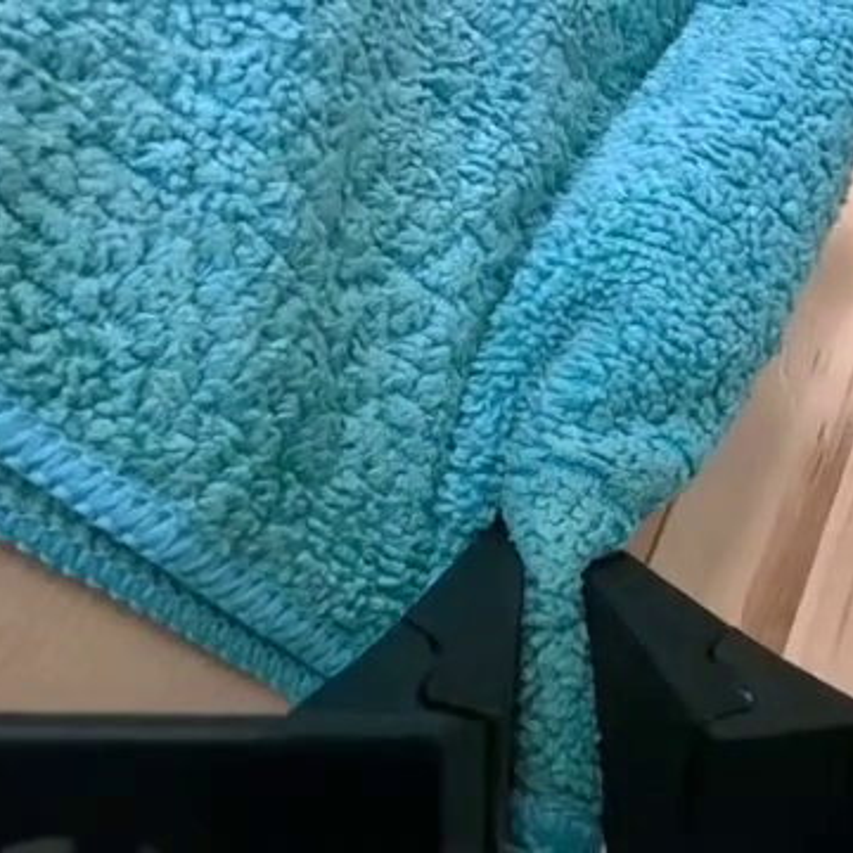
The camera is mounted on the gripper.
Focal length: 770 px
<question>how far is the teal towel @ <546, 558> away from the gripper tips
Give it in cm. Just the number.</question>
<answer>1.4</answer>
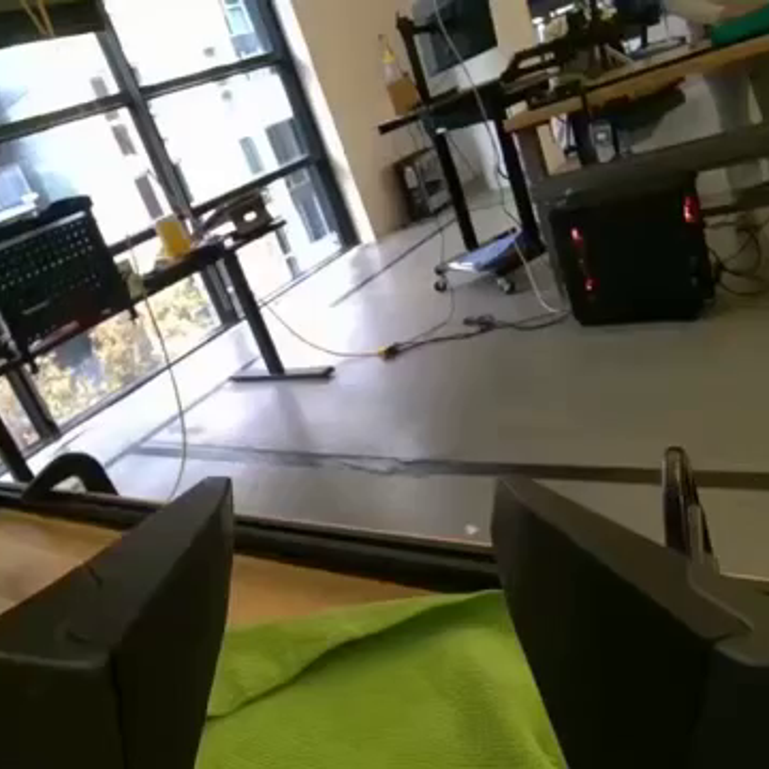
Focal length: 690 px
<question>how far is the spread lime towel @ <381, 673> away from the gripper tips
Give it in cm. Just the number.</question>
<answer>23.8</answer>
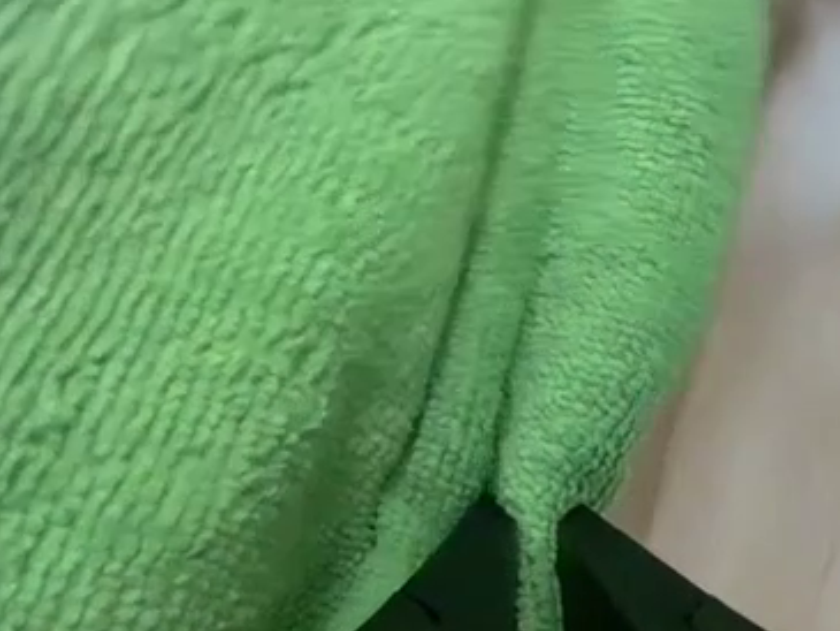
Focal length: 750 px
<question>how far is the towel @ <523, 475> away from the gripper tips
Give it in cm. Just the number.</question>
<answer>1.2</answer>
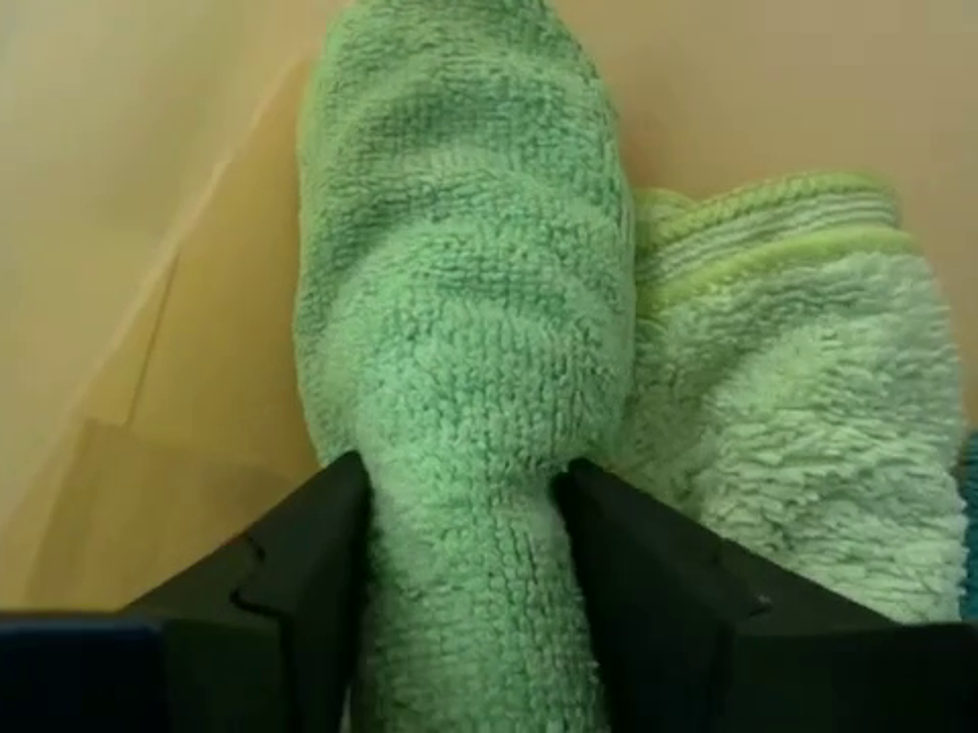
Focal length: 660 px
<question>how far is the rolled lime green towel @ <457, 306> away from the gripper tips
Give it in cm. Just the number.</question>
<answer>3.1</answer>
